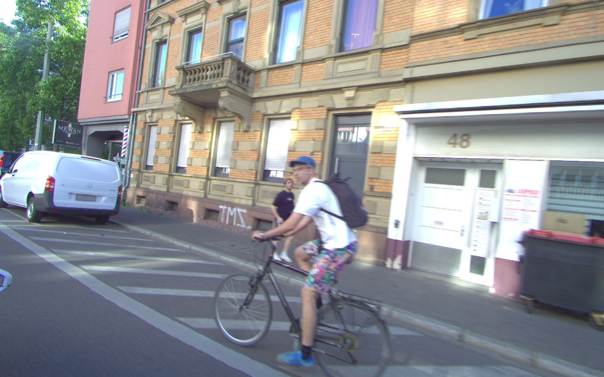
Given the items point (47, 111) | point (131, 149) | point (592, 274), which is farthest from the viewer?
point (47, 111)

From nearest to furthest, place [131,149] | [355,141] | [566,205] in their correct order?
[566,205]
[355,141]
[131,149]

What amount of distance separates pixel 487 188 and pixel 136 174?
13956 millimetres

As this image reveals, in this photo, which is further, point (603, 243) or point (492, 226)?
point (492, 226)

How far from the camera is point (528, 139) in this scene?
19.4 ft

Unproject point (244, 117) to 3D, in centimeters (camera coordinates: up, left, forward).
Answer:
(249, 190, 1003)

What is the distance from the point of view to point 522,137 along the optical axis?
5973mm

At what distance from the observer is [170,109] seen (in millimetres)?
12869

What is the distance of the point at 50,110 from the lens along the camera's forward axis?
2119cm

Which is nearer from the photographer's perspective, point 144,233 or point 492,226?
point 492,226

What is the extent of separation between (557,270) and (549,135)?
243cm

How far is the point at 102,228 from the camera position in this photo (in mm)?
9043

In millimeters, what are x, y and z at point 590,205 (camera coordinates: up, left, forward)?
(-167, -5665, 6118)

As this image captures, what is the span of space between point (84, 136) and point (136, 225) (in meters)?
11.8

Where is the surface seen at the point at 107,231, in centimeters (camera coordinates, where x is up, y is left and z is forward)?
(-92, 543, 858)

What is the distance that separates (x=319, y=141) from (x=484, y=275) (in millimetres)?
5025

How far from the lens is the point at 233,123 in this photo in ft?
36.6

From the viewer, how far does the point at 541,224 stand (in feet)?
18.9

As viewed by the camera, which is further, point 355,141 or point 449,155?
point 355,141

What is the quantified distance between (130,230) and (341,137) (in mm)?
6759

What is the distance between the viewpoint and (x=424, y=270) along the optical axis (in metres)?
7.35

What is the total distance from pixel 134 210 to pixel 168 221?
12.3 feet

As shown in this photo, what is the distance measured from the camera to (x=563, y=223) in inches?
218
